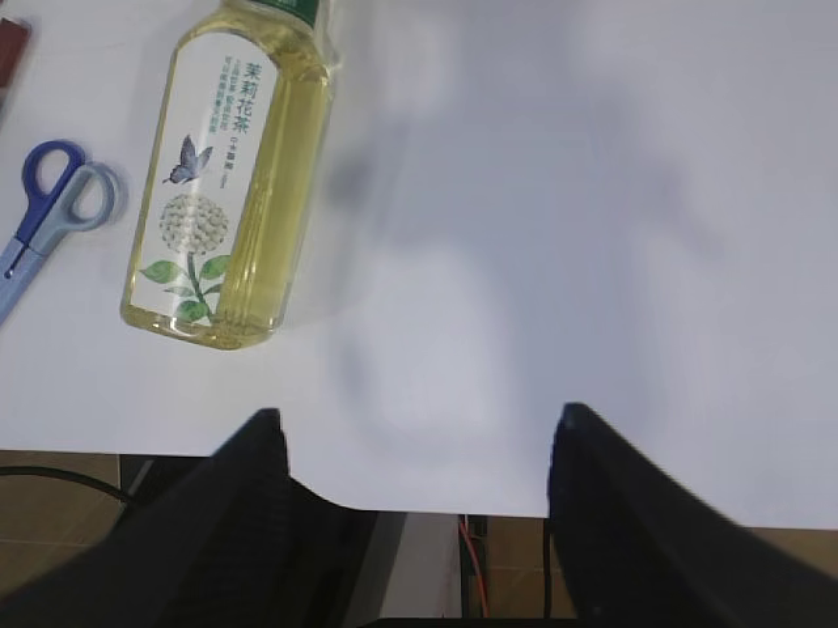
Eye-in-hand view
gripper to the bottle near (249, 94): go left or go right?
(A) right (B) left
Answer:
B
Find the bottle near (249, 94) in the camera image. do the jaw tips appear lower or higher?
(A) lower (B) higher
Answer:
A
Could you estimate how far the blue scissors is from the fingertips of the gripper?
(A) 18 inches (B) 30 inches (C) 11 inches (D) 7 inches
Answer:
C
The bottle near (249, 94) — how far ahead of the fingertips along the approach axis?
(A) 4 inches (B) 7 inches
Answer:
B
